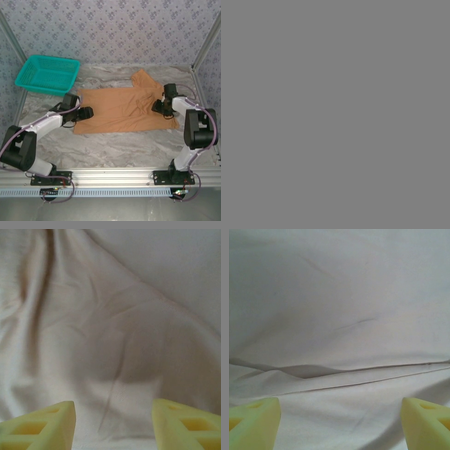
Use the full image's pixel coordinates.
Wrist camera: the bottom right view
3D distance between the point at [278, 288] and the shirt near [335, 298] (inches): 1.9
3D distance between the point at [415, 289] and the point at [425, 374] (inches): 3.8
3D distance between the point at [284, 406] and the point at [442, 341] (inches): 7.7
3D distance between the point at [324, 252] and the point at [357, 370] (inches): 4.2
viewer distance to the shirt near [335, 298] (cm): 15.7
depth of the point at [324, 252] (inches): 6.0
